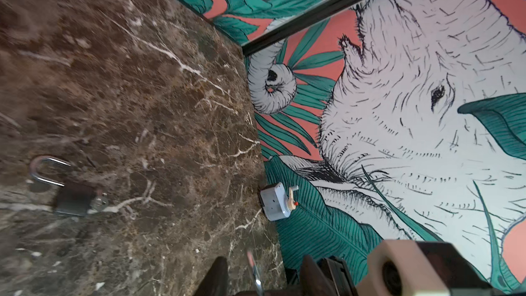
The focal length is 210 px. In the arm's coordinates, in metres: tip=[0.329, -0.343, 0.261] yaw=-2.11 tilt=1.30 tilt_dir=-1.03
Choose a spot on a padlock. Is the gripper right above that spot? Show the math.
Padlock: at (78, 197)
Going straight down, the gripper lands at: (38, 278)
Error right in the image ≈ -0.003 m
Error up in the image ≈ 0.071 m
Image right, in the arm's axes = (cos(yaw), sin(yaw)) = (cos(-2.11), sin(-2.11)) = (-0.513, -0.858)
Image up, in the arm's axes = (-sin(yaw), cos(yaw)) = (0.858, -0.513)
Move = error right * image right + error up * image up = -0.003 * (-0.513, -0.858) + 0.071 * (0.858, -0.513) = (0.062, -0.034) m
Target = tip + move = (0.329, -0.343) + (0.062, -0.034) = (0.391, -0.377) m
Distance to move = sqrt(0.062^2 + (-0.034)^2) = 0.071 m
Lined up (within 0.02 m)? 0.071 >= 0.02, so no
